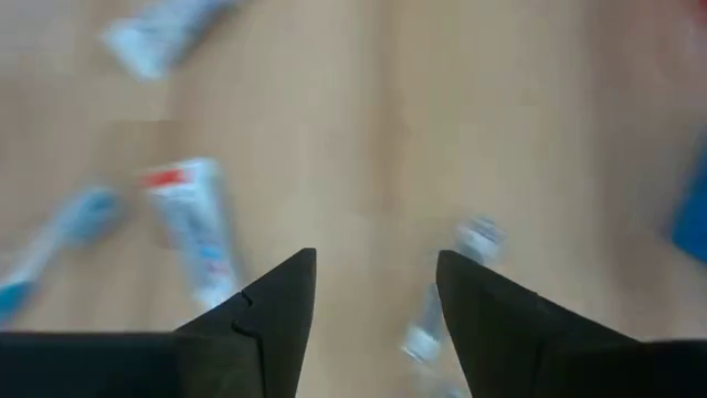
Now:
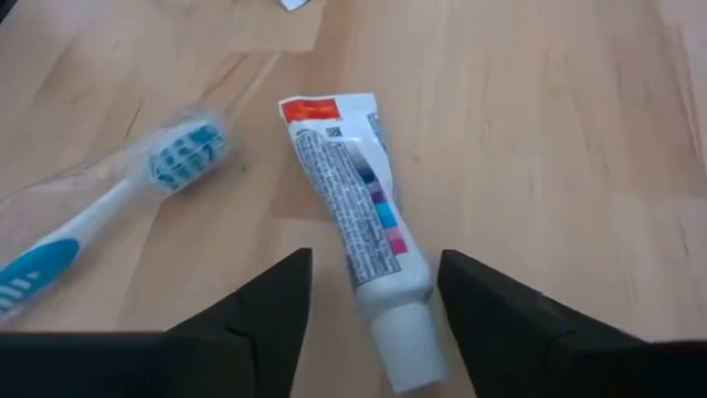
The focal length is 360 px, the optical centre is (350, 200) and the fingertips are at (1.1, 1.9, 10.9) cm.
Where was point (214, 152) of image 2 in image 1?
[108, 214]
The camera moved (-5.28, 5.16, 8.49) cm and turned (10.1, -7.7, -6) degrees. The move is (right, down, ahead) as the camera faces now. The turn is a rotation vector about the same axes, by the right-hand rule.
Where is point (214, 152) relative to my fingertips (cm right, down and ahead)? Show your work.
In image 1: (108, 214)
Lens distortion: small
Corrected for the turn = (108, 214) rotated by (-10.1, 7.7, 6) degrees = (166, 253)
Parallax in y = 253 − 152 = 101 px
Pixels from centre = 253 − 200 = 53 px
Depth = (focal length × move down − pixels from centre × move ahead) / parallax = (360 × 5.16 − 53 × 8.49) / 101 = (1857.6 − 449.97) / 101 = 1407.63 / 101 = 13.9 cm
Right of the camera = (x − centre x) × depth / focal length = (214 − 350) × 13.9 / 360 = -5.3 cm
Down from the camera = (y − centre y) × depth / focal length = (152 − 200) × 13.9 / 360 = -1.9 cm
Offset = (right, down, depth) − fingertips = (-5.3, -1.9, 13.9) − (1.1, 1.9, 10.9) = (-6.4, -3.8, 3.0) cm
Would the fingertips close on that exact spot? no
